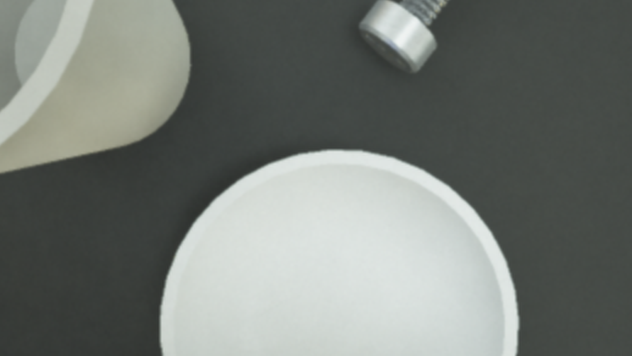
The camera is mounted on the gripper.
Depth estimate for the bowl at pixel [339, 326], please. 16.3 cm.
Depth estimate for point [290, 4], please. 16.7 cm.
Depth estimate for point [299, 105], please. 16.7 cm.
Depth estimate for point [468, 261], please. 15.3 cm.
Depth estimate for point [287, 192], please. 15.5 cm.
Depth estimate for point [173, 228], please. 16.8 cm.
